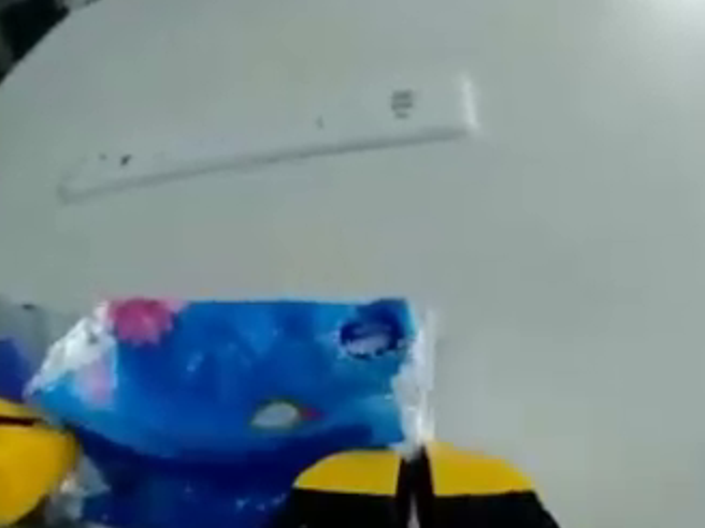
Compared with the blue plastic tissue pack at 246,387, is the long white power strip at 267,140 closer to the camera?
no
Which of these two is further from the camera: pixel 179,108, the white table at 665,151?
Pixel 179,108, it's more distant.
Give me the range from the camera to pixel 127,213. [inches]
Pixel 127,213 sits about 10.3 in away.
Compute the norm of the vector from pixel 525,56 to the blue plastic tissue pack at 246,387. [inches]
Looks like 10.3 in.
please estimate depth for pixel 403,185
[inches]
Somewhere near 8.7 in.
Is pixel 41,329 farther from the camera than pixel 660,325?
yes
